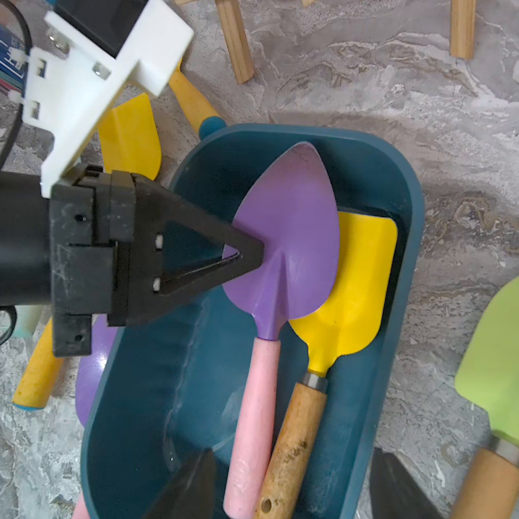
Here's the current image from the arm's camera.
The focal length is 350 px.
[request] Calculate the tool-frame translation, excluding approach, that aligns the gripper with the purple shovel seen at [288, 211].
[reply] left by 5 mm, then up by 23 mm
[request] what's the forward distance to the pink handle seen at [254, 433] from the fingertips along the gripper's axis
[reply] 87 mm
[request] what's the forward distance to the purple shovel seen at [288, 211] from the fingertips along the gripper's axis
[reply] 149 mm
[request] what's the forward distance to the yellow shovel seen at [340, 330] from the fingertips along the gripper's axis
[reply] 123 mm
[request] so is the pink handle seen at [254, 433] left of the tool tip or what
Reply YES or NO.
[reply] YES
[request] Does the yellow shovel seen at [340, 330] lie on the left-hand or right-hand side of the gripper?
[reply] right
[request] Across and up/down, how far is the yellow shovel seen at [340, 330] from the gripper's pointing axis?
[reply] right by 28 mm, then down by 43 mm
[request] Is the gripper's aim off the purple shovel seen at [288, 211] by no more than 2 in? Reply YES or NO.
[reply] YES
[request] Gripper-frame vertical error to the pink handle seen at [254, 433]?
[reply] down by 89 mm
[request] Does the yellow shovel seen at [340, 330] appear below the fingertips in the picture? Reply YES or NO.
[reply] NO
